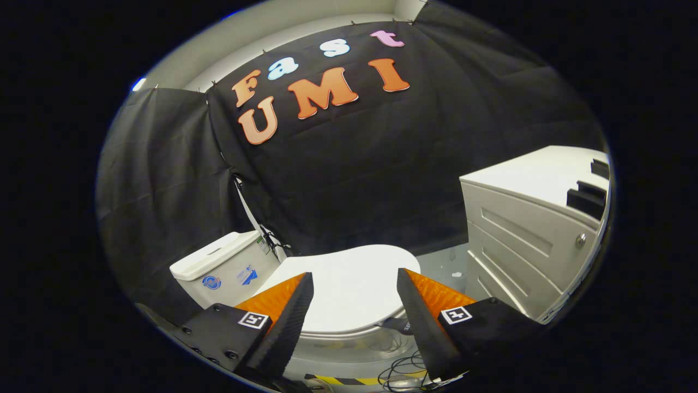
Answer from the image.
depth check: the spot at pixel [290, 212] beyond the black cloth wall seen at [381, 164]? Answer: Yes
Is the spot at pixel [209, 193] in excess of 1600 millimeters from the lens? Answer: No
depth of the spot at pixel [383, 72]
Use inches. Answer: About 24.5 inches
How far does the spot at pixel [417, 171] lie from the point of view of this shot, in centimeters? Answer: About 75.1 centimeters
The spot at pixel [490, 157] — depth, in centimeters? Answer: About 65.4 centimeters
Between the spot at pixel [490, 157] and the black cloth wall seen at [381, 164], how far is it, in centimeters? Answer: About 55.2 centimeters
